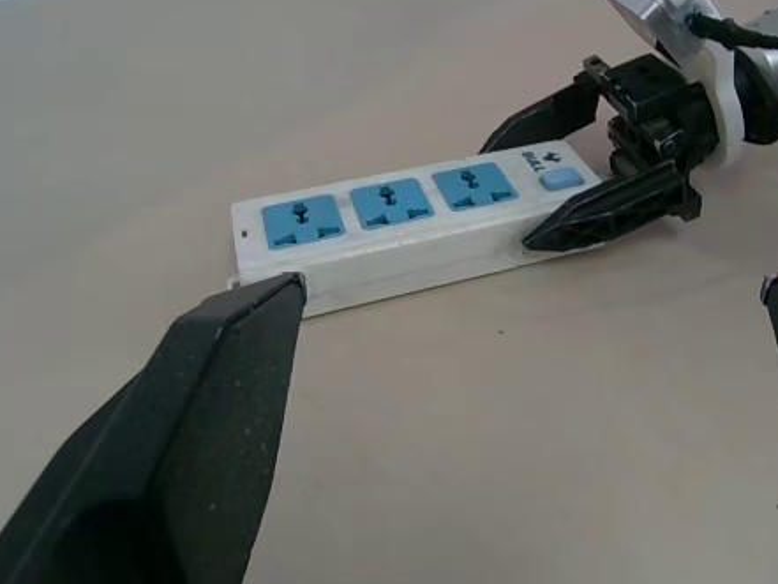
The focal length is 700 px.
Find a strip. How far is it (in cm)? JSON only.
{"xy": [415, 209], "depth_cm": 33.2}
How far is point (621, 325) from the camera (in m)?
0.314
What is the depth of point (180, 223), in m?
0.373
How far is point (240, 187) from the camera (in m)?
0.396
